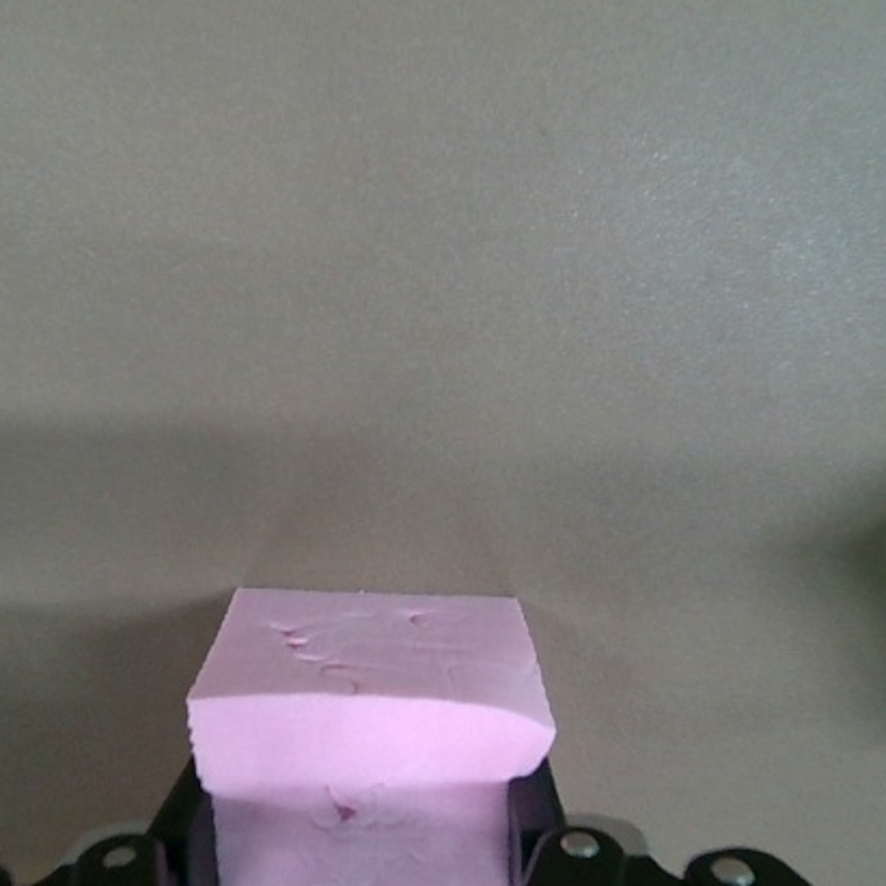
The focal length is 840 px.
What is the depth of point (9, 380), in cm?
18.0
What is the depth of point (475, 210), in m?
0.177
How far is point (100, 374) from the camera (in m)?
0.180
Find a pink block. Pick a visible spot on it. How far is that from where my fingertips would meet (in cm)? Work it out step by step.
Where the fingertips would meet: pixel (370, 772), depth ≈ 16.4 cm
Pink block: pixel (365, 725), depth ≈ 12.9 cm
Ahead = object depth − fingertip depth = 12.9 − 16.4 = -3.5 cm
Right of the fingertips ≈ 0.2 cm
Down from the fingertips ≈ -2.0 cm
Straight-line distance = √(ahead² + right² + down²) = √((-3.5)² + 0.2² + (-2.0)²) = 4.0 cm
